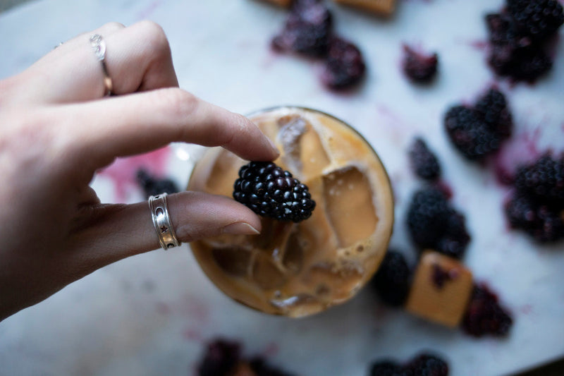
distance from the ice cube seen at <350, 204> to the blackberry seen at <273, 192> is roughly 0.047 m
The ice cube seen at <350, 204> is at a depth of 0.241 m.
The blackberry seen at <273, 192> is at a depth of 0.204 m.
